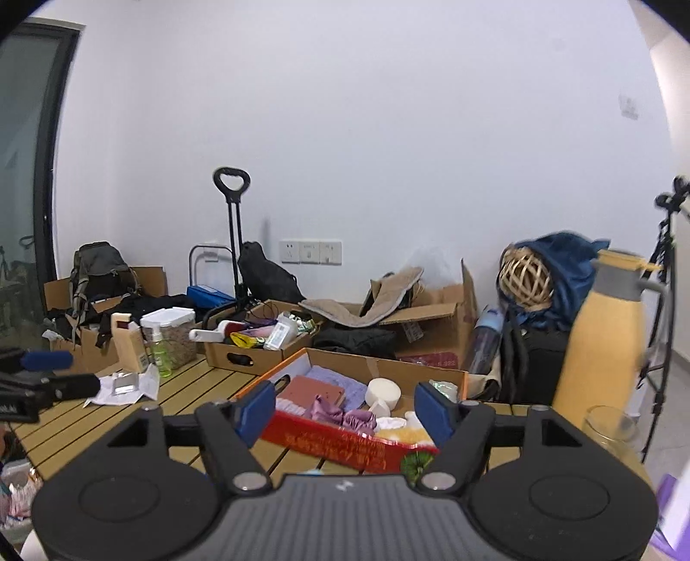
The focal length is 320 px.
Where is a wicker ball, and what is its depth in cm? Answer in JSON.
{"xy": [523, 277], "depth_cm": 84.3}
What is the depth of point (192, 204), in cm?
131.7
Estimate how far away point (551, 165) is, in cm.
84.9
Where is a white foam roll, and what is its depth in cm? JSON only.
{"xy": [382, 388], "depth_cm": 54.4}
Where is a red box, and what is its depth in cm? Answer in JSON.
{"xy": [372, 454], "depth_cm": 38.1}
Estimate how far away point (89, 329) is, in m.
0.915
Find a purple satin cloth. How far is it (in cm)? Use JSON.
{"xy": [360, 421], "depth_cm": 43.2}
